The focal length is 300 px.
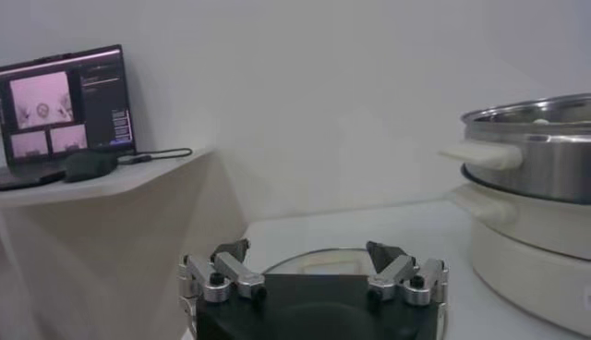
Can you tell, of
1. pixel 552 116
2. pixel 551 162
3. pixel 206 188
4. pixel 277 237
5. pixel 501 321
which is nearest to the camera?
pixel 551 162

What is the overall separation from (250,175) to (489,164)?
0.54 m

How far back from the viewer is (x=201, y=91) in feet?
2.37

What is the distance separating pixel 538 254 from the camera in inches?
12.45

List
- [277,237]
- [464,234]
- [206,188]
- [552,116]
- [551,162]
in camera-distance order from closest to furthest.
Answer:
[551,162], [552,116], [464,234], [277,237], [206,188]

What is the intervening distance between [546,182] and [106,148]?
820mm

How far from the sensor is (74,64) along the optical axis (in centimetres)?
71.6

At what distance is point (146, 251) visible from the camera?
2.761ft

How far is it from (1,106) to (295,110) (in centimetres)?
73.3

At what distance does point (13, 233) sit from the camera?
0.88 m

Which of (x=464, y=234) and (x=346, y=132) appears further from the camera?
(x=346, y=132)

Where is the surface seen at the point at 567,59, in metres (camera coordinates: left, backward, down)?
(-0.545, -0.607, -0.225)

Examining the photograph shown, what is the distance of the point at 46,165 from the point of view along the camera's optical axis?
0.64m

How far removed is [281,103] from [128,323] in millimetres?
805

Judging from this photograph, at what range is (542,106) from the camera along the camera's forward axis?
1.472 ft

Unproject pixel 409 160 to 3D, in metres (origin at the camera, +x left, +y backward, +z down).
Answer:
(-0.256, -0.691, -0.025)

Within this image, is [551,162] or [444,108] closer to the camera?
[551,162]

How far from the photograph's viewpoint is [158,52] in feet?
2.35

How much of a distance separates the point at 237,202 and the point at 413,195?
0.43 m

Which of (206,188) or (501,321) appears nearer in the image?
(501,321)

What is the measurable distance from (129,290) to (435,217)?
85.3 centimetres

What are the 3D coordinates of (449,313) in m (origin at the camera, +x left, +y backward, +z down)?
(-0.187, -0.369, 0.174)

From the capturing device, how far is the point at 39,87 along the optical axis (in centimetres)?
73.1
